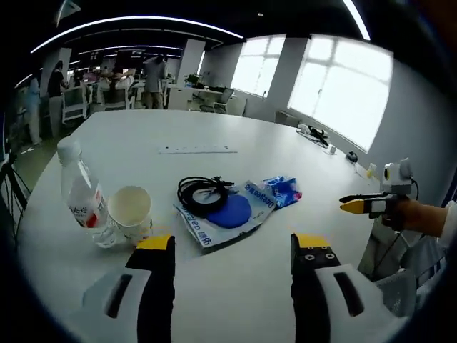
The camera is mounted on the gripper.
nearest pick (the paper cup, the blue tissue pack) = the paper cup
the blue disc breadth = 5 cm
